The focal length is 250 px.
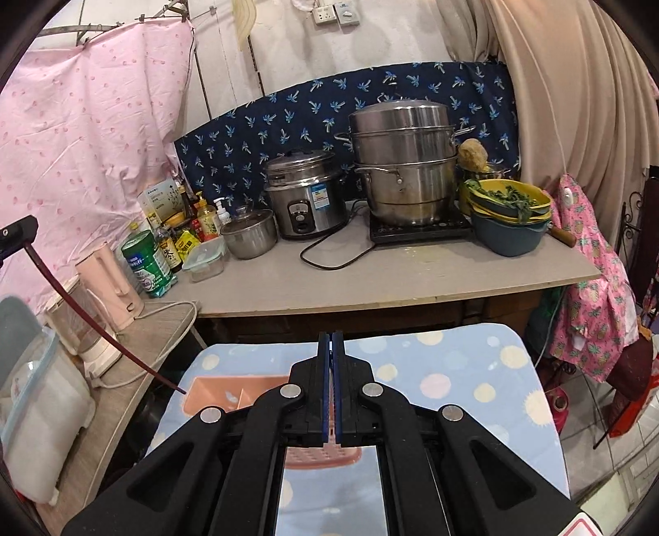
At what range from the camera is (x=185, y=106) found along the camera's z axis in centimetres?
87.6

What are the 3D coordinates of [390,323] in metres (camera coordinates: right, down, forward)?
(0.144, 0.112, 0.603)

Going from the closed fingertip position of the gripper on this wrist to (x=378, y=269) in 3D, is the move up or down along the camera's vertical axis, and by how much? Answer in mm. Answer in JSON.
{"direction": "up", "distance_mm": 54}

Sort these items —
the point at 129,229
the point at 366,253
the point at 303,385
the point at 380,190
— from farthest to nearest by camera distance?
the point at 129,229
the point at 366,253
the point at 380,190
the point at 303,385

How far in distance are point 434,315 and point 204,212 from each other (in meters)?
0.888

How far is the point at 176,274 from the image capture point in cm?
83.0

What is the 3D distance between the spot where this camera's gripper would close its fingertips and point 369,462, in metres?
0.254

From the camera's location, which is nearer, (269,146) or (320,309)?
(320,309)

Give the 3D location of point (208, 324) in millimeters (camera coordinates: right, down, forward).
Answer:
(-378, 146, 712)

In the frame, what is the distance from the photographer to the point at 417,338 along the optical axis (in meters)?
0.434

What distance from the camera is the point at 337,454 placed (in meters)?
0.258

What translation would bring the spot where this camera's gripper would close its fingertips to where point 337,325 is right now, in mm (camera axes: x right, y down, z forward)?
(13, 80, 474)

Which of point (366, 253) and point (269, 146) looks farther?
point (269, 146)

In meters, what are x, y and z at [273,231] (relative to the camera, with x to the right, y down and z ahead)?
(-0.187, -0.147, 0.802)

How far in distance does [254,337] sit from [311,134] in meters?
0.746

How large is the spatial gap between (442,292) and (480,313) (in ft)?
0.926

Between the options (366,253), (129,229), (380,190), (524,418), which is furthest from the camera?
(129,229)

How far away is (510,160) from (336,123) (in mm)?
648

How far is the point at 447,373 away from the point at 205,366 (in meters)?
0.476

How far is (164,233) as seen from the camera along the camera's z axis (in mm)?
803

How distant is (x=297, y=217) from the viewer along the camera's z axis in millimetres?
742

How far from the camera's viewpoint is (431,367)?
1.224ft

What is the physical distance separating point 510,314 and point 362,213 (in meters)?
0.615

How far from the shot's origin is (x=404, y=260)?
1.962 ft

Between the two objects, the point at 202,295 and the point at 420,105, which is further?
the point at 202,295

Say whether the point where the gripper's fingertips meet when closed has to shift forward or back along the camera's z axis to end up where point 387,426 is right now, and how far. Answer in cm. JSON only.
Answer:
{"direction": "back", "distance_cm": 7.0}

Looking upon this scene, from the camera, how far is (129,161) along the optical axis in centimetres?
68.7
